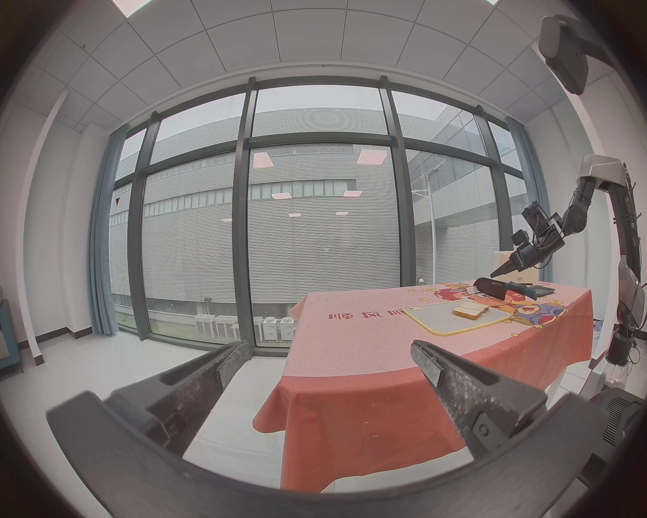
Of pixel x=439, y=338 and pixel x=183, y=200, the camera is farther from pixel x=183, y=200.
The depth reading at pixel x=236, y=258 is 138 centimetres.
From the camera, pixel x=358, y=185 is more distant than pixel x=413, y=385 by 133 centimetres.
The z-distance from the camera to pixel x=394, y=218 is 153 centimetres.
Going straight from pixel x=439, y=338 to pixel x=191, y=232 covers 198 centimetres.
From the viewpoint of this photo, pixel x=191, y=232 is 149 centimetres away.
